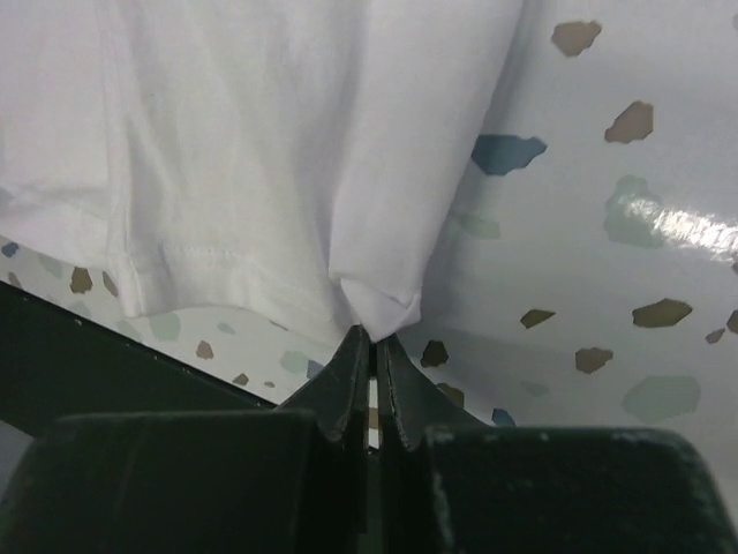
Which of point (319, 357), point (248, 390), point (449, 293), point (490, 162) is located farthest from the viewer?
point (248, 390)

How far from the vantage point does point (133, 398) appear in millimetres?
229

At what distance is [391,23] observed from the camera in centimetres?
11.6

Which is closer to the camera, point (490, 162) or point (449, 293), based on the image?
point (490, 162)

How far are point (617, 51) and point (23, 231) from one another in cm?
22.9

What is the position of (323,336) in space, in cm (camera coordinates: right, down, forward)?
(-2.0, 1.9, 16.2)

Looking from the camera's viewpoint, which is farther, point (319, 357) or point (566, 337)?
point (319, 357)

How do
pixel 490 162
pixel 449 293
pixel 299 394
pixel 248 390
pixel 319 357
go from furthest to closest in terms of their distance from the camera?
pixel 248 390 → pixel 319 357 → pixel 449 293 → pixel 490 162 → pixel 299 394

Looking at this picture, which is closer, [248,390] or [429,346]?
[429,346]

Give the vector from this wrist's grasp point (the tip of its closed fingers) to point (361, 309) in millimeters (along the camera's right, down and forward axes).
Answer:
(-4, -10, -10)

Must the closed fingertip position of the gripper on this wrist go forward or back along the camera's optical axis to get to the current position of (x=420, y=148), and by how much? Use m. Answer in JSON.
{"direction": "back", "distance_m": 0.025}

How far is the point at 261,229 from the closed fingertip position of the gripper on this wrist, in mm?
53

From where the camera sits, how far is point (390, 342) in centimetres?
12.7

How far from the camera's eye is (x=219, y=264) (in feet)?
0.551

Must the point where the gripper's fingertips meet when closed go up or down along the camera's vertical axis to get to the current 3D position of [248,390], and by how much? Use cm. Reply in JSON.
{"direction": "down", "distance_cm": 2.8}

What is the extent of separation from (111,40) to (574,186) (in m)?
0.149

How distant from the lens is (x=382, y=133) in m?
0.128

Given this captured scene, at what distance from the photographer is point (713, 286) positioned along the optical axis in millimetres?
114

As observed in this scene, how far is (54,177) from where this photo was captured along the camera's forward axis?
0.179m

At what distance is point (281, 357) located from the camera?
0.596ft

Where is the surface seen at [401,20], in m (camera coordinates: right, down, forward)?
(0.006, -0.067, 0.115)

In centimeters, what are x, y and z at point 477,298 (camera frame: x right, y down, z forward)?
(3.1, 0.4, 14.0)

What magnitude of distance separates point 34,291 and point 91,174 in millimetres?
99

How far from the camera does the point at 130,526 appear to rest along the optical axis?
0.029 metres

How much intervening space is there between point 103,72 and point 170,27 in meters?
0.031

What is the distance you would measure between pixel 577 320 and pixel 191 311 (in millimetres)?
148

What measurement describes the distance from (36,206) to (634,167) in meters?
0.222
